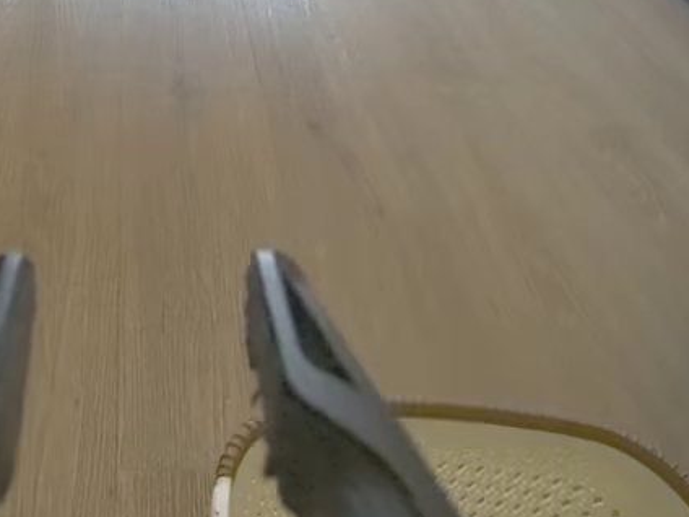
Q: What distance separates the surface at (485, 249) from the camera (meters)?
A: The camera is 0.899 m from the surface at (485, 249).
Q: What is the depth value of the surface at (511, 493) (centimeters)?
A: I'd say 57.9 cm.
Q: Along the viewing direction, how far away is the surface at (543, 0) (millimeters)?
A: Maybe 1399 mm.
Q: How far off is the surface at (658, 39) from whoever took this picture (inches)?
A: Roughly 54.2 in.
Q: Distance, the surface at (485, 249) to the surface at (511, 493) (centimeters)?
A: roughly 36.3 cm
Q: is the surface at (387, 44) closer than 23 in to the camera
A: No.
